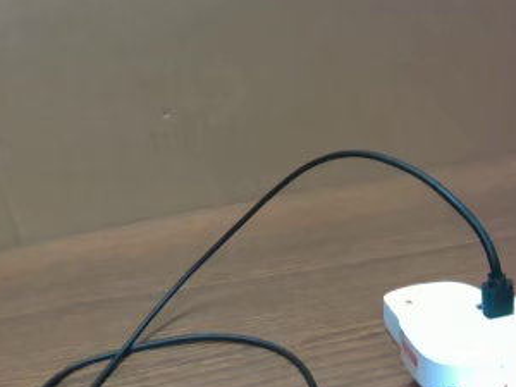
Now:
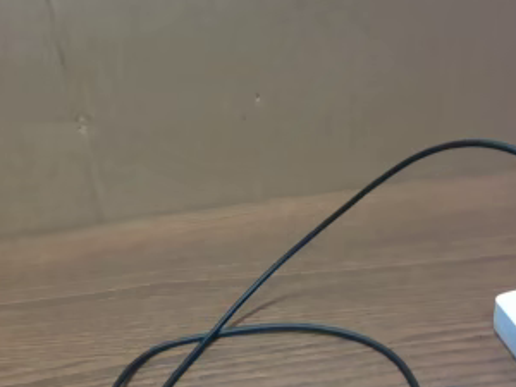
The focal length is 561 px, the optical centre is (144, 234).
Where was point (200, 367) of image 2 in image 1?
[113, 383]
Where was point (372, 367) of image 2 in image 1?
[275, 371]
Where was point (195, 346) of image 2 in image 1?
[107, 363]
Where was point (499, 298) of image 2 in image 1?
[387, 297]
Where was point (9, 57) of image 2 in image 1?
out of view
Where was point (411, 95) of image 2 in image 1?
[308, 108]
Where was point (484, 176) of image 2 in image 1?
[378, 181]
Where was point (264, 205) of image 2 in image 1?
[177, 219]
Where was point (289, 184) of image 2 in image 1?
[201, 197]
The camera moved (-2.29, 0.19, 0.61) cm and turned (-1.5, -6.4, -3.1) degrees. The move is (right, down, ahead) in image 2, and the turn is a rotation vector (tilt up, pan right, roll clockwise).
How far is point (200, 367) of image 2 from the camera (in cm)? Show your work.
Same point in image 1: (113, 383)
Lens distortion: small
Corrected for the turn = (113, 383) rotated by (1.5, 6.4, 3.1) degrees = (168, 367)
Shift in x = 168 − 200 = -32 px
Pixels from centre = 168 − 144 = 24 px
Depth = (focal length × move right − pixels from centre × move ahead) / shift = (561 × (-2.29) − 24 × 0.61) / (-32) = (-1284.69 − 14.64) / (-32) = -1299.33 / (-32) = 40.6 cm
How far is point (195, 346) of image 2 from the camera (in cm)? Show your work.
Same point in image 1: (107, 363)
Lens distortion: small
Corrected for the turn = (107, 363) rotated by (1.5, 6.4, 3.1) degrees = (163, 347)
Shift in x = 163 − 195 = -32 px
Pixels from centre = 163 − 144 = 19 px
Depth = (focal length × move right − pixels from centre × move ahead) / shift = (561 × (-2.29) − 19 × 0.61) / (-32) = (-1284.69 − 11.59) / (-32) = -1296.28 / (-32) = 40.5 cm
